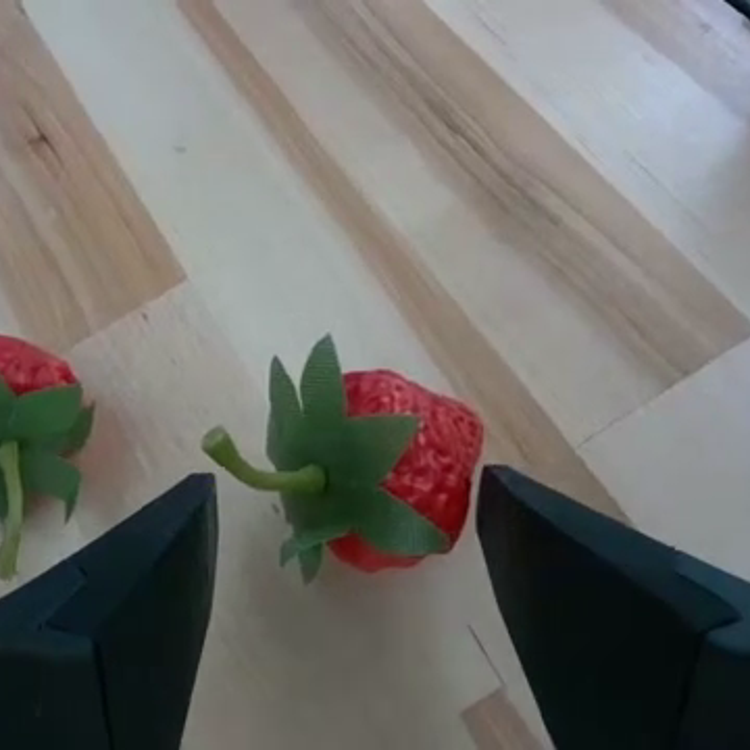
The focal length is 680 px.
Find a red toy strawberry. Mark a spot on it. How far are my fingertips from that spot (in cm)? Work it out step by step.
Where the fingertips would meet: at (344, 500), depth ≈ 11.0 cm
Red toy strawberry: at (373, 444), depth ≈ 10.0 cm
Ahead = object depth - fingertip depth = 10.0 - 11.0 = -1.0 cm
Right of the fingertips ≈ 0.3 cm
Down from the fingertips ≈ -1.0 cm
Distance = √(ahead² + right² + down²) = √((-1.0)² + 0.3² + (-1.0)²) = 1.4 cm
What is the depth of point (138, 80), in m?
0.174
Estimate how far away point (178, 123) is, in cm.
16.6
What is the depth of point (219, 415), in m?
0.135
